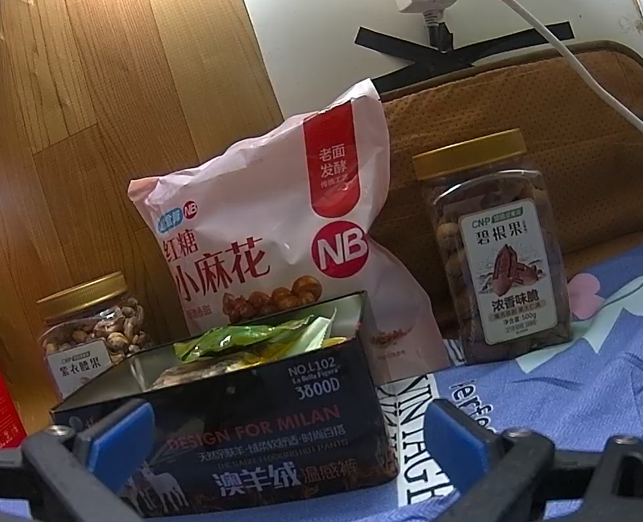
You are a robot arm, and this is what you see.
Q: Where in the image do you see the black tin box, and how far from the camera (in meters)?
A: <247, 432>, 0.248 metres
Q: Find a gold-lidded nut jar and give the pixel.
A: <96, 328>
Q: Where in the image do you see the pink snack bag, and how far from the camera (in meters)?
A: <272, 249>, 0.377 metres
Q: Give a pixel on the wood-grain panel, and its distance along the optical axis in meters.
A: <69, 130>, 0.450 metres
